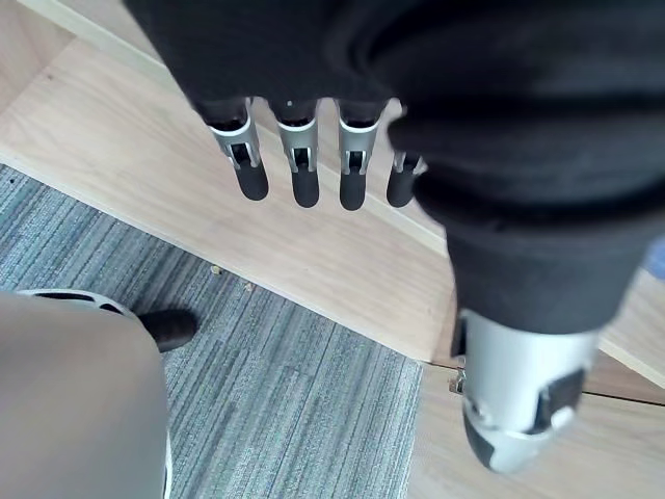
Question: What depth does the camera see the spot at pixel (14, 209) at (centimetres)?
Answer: Its depth is about 48.7 centimetres.

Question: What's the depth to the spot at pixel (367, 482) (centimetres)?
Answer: I'd estimate 62.0 centimetres.

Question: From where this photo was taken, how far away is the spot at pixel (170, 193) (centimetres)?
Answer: Somewhere near 51.0 centimetres.

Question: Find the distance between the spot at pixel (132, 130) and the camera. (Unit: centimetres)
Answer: The camera is 50.2 centimetres from the spot at pixel (132, 130).

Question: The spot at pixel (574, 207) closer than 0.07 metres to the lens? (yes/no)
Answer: yes

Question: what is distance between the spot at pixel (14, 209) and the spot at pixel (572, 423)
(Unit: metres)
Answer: Roughly 0.848 metres.

